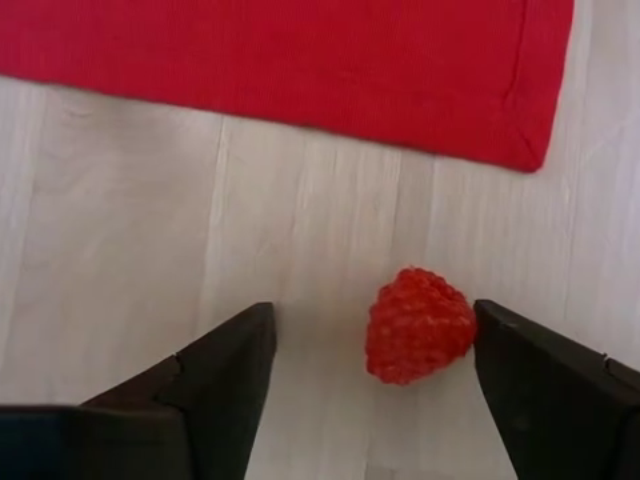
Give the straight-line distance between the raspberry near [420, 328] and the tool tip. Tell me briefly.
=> Distance is 2.3 cm.
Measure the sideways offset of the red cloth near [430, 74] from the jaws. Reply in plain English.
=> 1.6 cm right to line up with the red cloth near [430, 74].
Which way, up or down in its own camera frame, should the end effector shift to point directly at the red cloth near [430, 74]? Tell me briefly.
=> Direction: up.
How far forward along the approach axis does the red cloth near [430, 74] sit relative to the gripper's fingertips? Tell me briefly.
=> The red cloth near [430, 74]: 1.5 cm.
